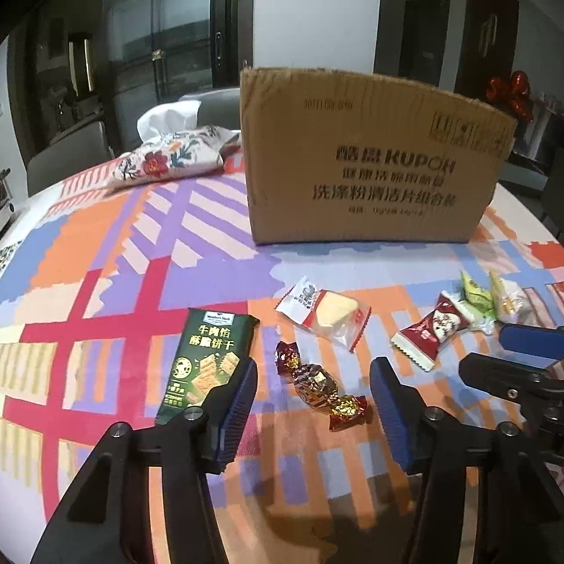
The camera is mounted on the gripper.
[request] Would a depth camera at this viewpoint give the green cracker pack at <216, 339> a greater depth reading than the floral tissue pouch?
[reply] no
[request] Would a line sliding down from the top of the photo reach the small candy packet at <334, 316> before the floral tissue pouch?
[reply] no
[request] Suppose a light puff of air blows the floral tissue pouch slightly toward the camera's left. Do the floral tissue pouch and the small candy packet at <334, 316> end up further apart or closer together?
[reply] further apart
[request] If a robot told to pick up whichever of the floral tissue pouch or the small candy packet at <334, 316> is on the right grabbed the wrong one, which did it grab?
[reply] the floral tissue pouch
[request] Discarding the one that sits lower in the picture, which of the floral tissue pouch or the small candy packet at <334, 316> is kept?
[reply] the floral tissue pouch
